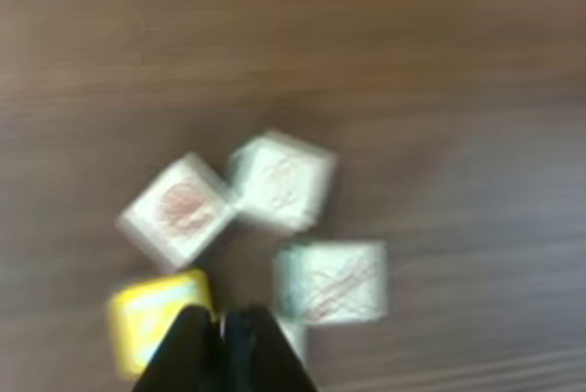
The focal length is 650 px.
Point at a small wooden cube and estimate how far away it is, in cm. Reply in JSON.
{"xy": [173, 219], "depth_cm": 23.8}
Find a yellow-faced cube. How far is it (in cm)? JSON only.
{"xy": [146, 305], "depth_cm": 23.1}
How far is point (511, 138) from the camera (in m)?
0.300
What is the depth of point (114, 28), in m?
0.275
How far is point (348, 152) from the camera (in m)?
0.285
